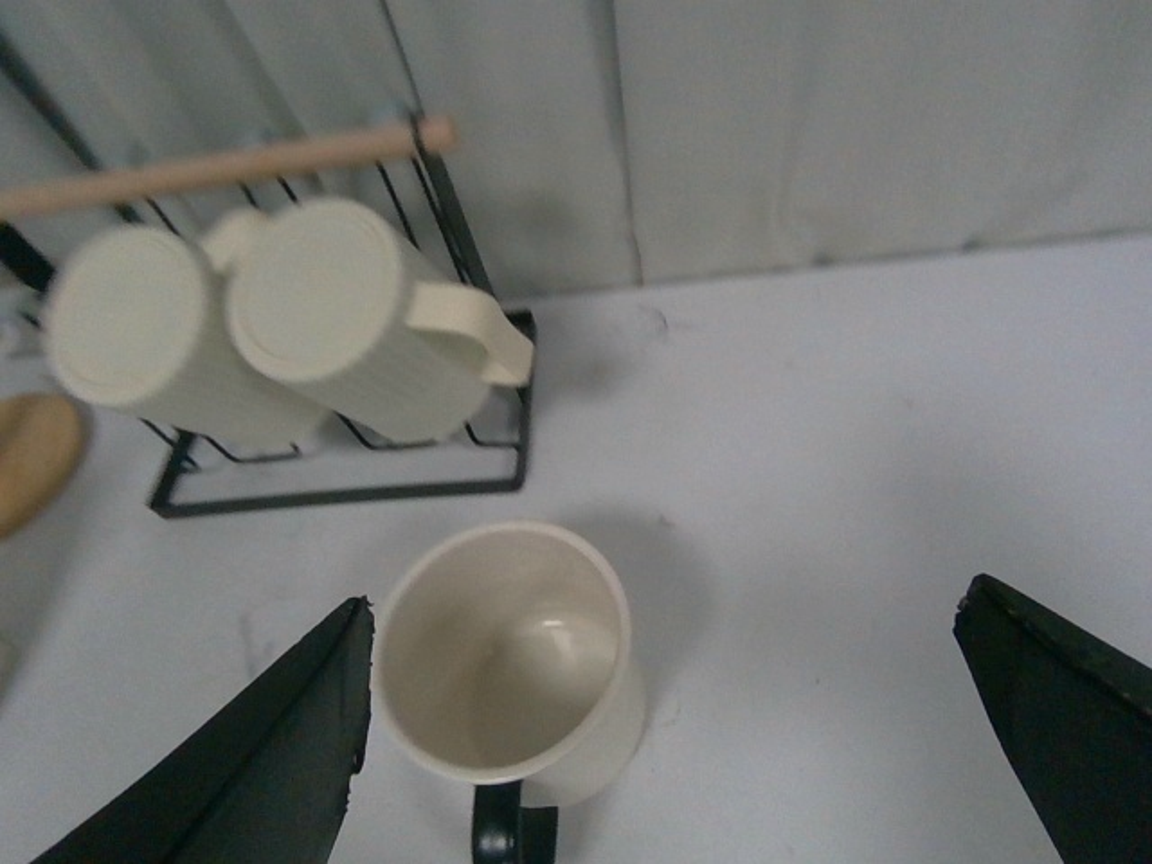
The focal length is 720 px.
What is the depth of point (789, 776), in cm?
28.4
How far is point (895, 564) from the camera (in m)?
0.328
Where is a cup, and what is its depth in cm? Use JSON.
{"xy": [506, 661], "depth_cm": 33.3}
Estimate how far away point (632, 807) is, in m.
0.288
